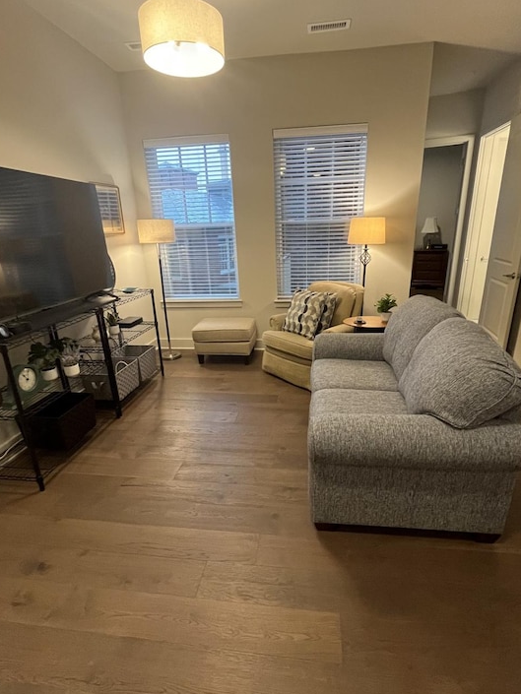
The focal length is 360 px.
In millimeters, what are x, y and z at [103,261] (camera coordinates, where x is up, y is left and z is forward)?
(734, 1345, 3193)

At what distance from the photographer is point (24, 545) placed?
69.9 inches

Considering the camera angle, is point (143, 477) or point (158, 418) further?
point (158, 418)

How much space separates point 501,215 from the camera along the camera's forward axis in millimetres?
3694

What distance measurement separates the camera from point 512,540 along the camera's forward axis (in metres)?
1.67

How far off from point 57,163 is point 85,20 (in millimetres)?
1049

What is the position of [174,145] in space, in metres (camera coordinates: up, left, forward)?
(2.12, 0.90, 3.91)

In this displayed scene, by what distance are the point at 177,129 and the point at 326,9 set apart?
5.76 ft

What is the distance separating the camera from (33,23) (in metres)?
2.69

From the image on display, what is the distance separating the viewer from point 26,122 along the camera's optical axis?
8.60 ft

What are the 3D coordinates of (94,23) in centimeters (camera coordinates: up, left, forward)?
(245, 126, 285)

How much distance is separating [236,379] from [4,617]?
2407mm

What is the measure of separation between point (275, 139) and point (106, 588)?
3.90 m

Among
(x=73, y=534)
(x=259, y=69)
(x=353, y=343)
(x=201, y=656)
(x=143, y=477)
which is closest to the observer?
(x=201, y=656)

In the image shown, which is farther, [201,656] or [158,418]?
[158,418]

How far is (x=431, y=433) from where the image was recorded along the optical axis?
4.82ft

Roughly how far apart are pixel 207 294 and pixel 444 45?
3.26 metres

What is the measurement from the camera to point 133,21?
2833 millimetres

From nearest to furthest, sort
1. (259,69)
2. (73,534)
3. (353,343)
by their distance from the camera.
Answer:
1. (73,534)
2. (353,343)
3. (259,69)

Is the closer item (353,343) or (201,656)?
(201,656)

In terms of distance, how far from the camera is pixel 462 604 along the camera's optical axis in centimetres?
140

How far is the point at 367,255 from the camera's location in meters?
3.87

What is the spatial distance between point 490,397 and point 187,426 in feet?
6.65
